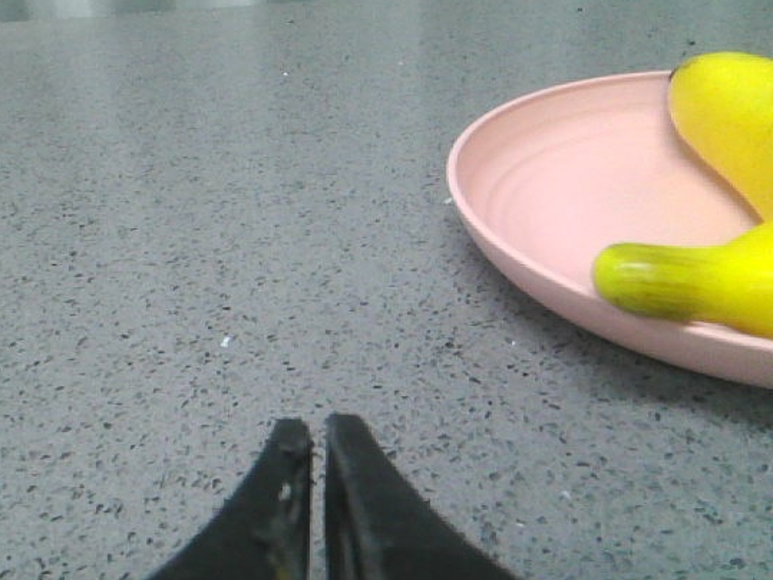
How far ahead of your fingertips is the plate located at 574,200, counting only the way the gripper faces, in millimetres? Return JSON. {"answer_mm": 172}
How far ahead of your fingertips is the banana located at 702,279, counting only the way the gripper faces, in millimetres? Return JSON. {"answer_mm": 54}
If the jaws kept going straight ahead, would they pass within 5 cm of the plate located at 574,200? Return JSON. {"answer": false}
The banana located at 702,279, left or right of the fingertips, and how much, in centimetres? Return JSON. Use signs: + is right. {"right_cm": 8.9}
